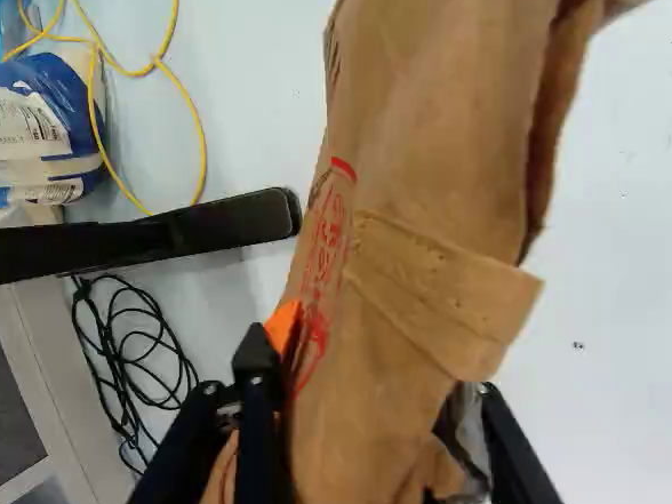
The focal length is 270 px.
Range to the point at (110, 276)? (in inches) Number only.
22
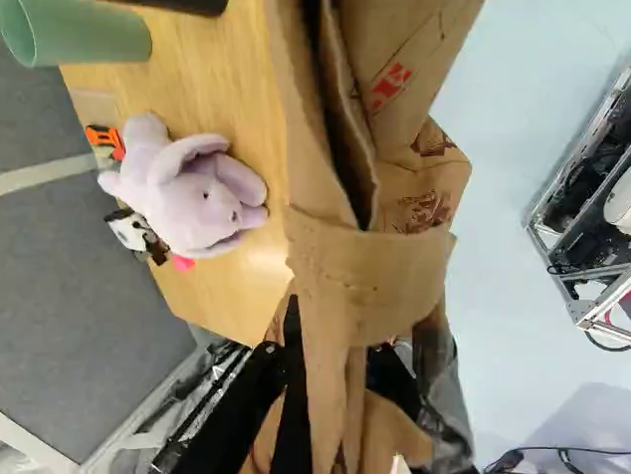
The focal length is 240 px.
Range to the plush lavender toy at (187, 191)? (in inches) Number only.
14
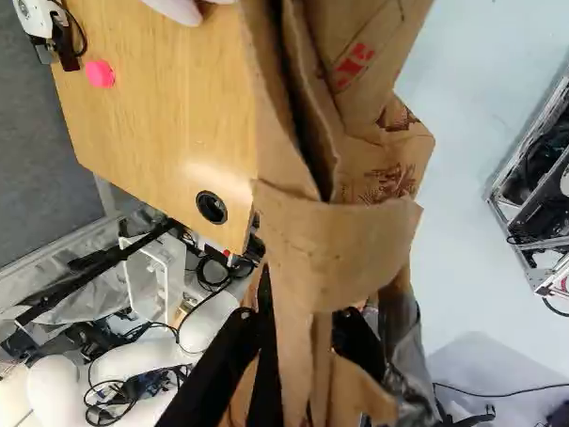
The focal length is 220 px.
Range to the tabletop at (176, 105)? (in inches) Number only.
18
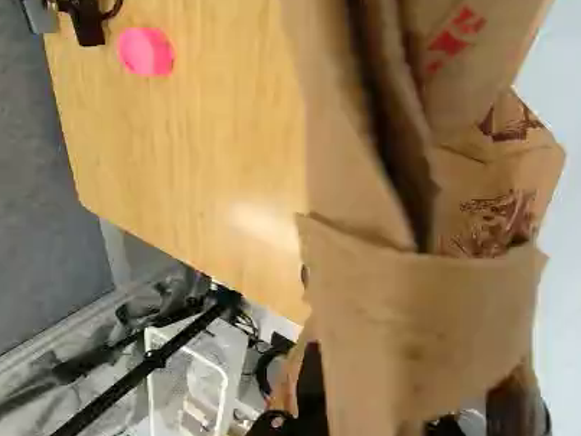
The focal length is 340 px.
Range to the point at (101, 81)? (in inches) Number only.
22
